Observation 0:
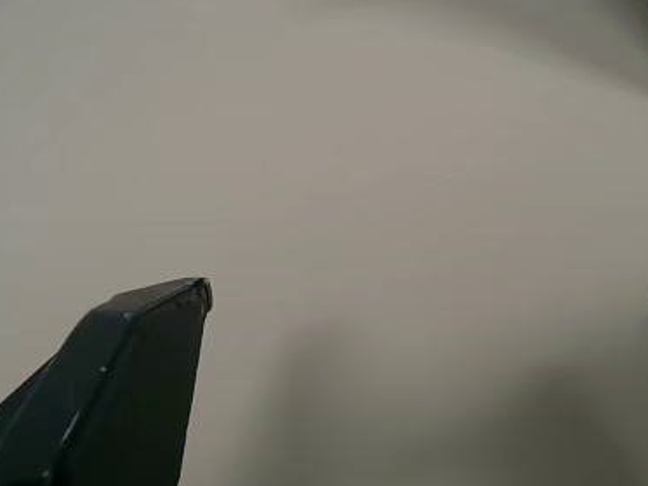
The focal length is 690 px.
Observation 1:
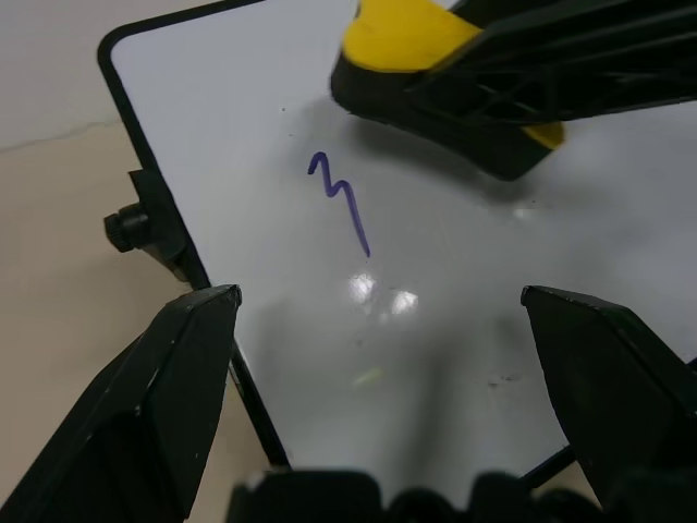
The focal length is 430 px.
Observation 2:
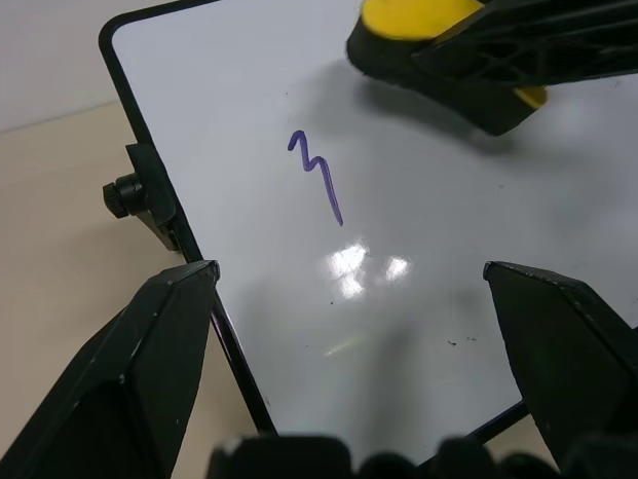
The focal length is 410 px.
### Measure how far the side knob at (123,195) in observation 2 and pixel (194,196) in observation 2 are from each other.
2.3 cm

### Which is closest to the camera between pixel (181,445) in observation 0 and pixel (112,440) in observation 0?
pixel (112,440) in observation 0

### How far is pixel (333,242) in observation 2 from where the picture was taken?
14.4 cm

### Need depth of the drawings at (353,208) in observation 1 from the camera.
14.5 cm

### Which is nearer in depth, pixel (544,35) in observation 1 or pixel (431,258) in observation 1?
pixel (544,35) in observation 1

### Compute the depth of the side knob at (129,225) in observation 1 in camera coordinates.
13.0 cm

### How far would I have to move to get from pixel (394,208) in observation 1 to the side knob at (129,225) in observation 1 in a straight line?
8.4 cm

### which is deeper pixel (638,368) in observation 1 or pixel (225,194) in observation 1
pixel (225,194) in observation 1

